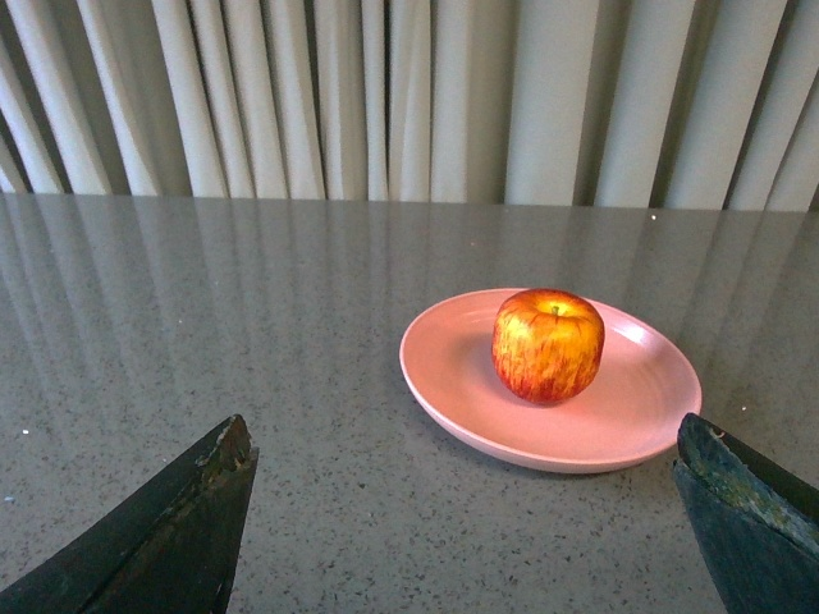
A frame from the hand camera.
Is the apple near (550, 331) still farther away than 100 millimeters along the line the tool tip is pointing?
Yes
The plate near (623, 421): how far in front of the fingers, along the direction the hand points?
0.167 meters
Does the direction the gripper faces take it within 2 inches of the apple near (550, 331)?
No
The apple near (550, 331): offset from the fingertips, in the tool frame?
0.075 meters to the right, 0.090 meters down and 0.178 meters forward
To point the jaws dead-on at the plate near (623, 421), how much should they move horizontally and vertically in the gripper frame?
0.127 meters to the right and 0.150 meters down
